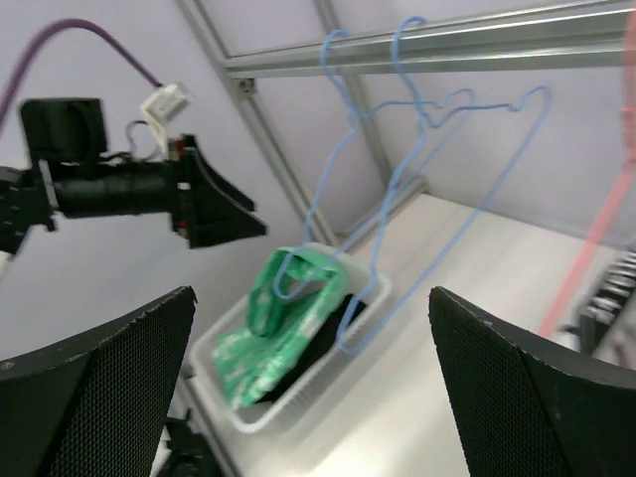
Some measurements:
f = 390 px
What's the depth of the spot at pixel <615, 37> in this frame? 20.9 cm
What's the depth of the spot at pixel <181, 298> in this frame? 13.8 cm
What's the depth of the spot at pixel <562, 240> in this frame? 71.9 cm
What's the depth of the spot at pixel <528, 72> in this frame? 59.9 cm
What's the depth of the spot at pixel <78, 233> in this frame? 69.3 cm
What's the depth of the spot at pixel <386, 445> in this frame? 58.0 cm
